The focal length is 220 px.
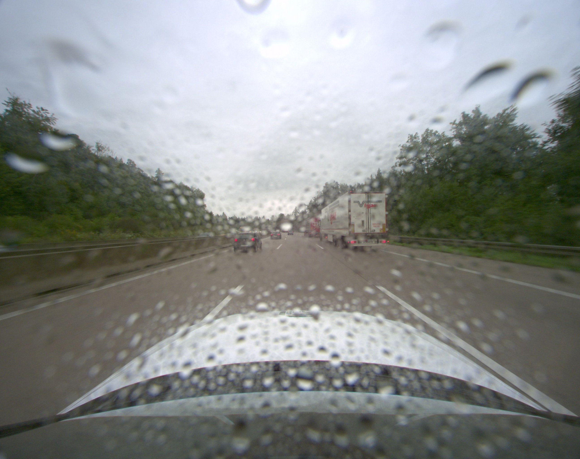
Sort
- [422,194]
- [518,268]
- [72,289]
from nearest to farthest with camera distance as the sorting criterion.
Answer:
[72,289] < [518,268] < [422,194]

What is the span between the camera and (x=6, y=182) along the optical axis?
32204 millimetres

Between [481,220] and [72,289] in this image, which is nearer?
[72,289]

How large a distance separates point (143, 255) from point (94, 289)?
12.8 feet

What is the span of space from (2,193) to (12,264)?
149ft

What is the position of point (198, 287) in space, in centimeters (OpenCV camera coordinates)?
(-267, 162, 605)

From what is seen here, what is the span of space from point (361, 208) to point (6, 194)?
49307mm

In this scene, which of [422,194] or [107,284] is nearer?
[107,284]

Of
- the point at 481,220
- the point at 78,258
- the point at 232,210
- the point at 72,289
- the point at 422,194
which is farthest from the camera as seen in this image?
the point at 422,194

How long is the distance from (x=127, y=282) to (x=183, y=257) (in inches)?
236

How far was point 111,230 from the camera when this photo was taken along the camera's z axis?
125 feet

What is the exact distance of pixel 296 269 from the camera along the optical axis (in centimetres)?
843

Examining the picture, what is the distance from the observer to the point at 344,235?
51.5 ft

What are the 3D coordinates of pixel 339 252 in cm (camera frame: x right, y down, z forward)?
(288, 149, 1365)

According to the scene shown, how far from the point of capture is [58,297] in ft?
17.5

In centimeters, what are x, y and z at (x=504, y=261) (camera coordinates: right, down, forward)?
(898, 141, 925)

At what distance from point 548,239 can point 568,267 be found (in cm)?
509

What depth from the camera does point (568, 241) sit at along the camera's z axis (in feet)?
34.6

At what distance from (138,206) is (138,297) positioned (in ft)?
239

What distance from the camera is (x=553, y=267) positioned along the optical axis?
25.2ft

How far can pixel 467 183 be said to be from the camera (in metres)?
34.7

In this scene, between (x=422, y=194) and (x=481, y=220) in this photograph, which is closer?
(x=481, y=220)

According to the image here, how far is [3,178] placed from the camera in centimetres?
3248
